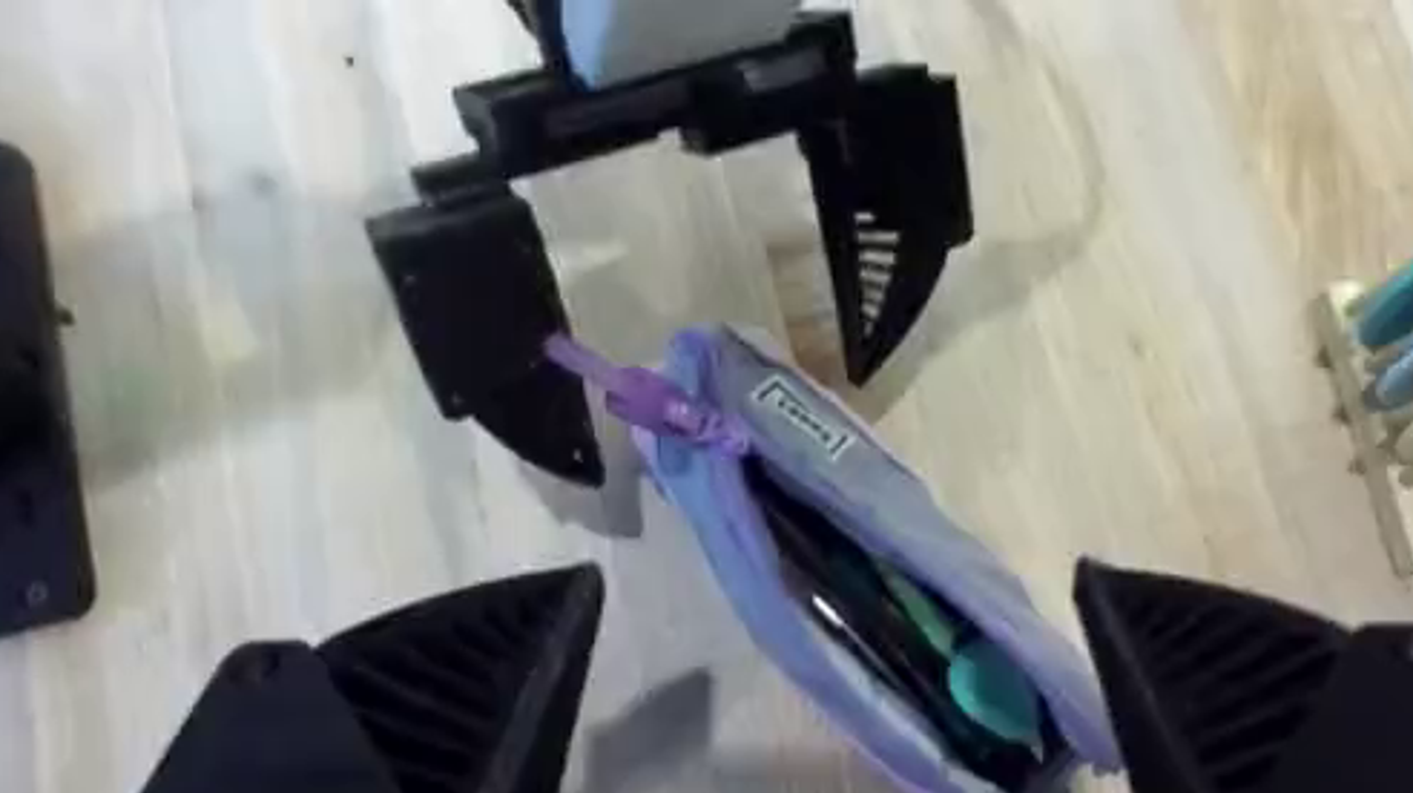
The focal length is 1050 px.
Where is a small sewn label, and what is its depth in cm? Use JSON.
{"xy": [771, 397], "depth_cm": 37.1}
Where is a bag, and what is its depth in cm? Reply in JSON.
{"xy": [771, 469], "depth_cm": 36.5}
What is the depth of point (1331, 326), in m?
0.454
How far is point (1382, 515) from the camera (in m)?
0.446
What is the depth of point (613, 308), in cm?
44.5
